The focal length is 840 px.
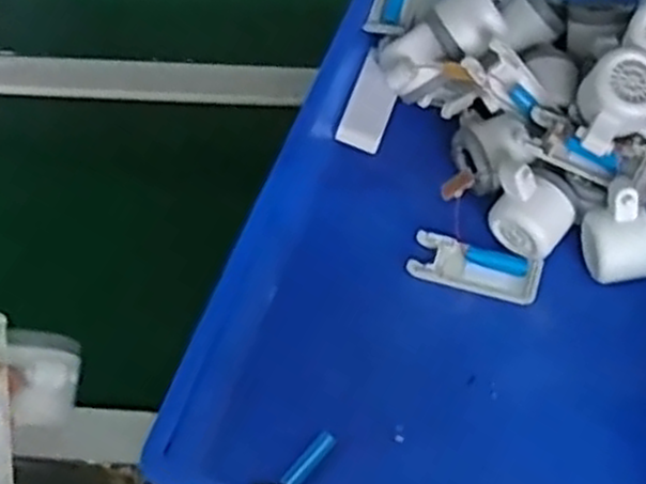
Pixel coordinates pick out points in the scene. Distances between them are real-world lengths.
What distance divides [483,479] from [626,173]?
0.846 feet

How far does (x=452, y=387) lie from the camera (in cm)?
63.0

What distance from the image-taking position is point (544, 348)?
0.63 m

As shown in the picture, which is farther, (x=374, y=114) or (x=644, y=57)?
(x=374, y=114)

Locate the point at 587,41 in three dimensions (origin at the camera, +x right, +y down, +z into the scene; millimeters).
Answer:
(230, -174, 708)

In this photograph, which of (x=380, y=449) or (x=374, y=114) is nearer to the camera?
(x=380, y=449)

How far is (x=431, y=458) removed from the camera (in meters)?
0.60

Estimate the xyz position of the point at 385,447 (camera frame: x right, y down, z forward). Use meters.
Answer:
(0.047, 0.150, 0.608)

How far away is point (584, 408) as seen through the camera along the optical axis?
604 mm

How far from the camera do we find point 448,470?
1.952ft

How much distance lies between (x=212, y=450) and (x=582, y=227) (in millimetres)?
331

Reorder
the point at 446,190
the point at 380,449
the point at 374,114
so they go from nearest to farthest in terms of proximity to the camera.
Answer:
the point at 380,449 < the point at 446,190 < the point at 374,114

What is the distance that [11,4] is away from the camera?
0.92 metres

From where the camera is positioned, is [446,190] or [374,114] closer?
[446,190]

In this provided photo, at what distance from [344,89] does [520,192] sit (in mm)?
198

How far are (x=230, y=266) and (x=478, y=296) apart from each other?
0.653 ft

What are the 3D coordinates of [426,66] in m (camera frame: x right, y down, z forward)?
(0.090, -0.150, 0.711)

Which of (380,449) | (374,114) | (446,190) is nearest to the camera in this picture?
(380,449)

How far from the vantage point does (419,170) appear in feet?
2.37

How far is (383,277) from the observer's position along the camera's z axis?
0.68 meters

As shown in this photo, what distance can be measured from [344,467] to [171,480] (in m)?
0.12

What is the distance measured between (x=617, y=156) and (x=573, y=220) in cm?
6.1

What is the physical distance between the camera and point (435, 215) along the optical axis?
697 millimetres
